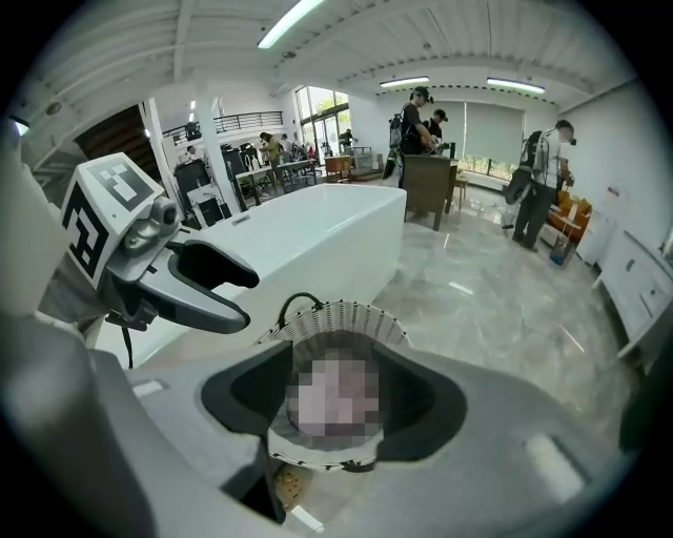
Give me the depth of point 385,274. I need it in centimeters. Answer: Approximately 93 centimeters
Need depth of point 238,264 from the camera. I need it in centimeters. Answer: Approximately 18 centimeters
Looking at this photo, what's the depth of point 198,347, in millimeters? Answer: Approximately 250 millimeters
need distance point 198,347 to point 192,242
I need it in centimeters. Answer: Approximately 25 centimeters
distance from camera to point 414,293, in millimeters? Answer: Approximately 932 millimeters
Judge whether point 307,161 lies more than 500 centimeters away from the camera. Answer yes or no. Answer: No
